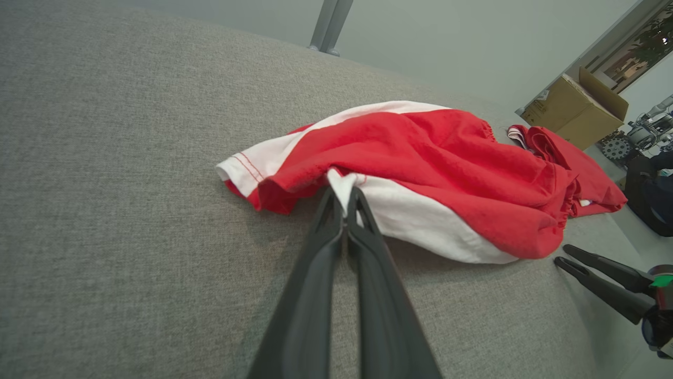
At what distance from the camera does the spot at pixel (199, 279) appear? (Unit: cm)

12.0 cm

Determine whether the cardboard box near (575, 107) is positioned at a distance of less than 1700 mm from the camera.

Yep

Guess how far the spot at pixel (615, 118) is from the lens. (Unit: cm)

88.7 cm

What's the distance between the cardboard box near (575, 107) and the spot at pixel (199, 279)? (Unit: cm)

120.6 cm

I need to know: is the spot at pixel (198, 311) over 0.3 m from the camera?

Nope

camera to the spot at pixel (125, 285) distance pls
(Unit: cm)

10.7 cm

